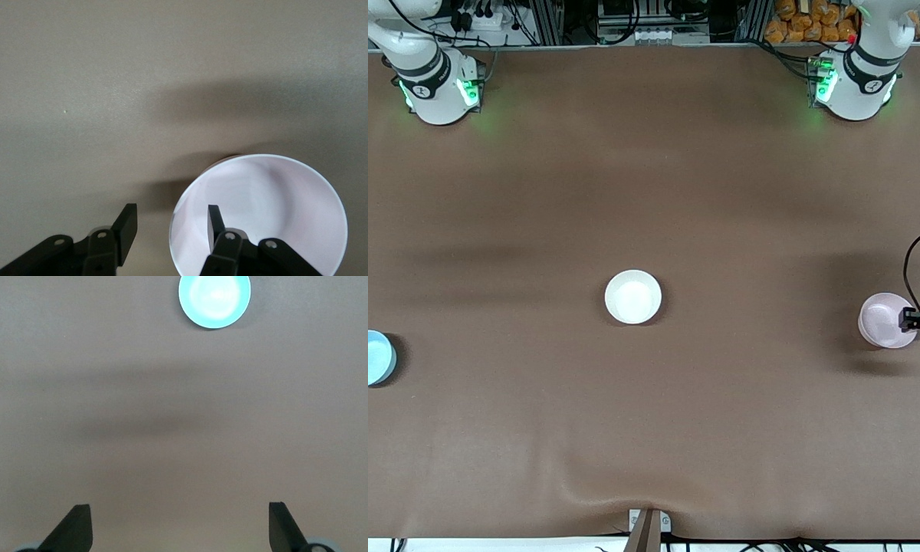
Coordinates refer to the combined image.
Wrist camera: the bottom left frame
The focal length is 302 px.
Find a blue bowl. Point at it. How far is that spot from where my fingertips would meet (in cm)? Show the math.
Where the fingertips would meet: pixel (180, 508), depth: about 16.4 cm
Blue bowl: pixel (214, 290), depth: about 53.8 cm
Ahead = object depth - fingertip depth = 53.8 - 16.4 = 37.4 cm
Right of the fingertips: about 3.6 cm
Down from the fingertips: about -25.4 cm
Straight-line distance = sqrt(ahead^2 + right^2 + down^2) = sqrt(37.4^2 + 3.6^2 + (-25.4)^2) = 45.4 cm
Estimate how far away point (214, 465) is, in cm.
61.6
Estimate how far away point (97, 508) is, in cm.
65.4
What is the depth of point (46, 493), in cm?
65.2
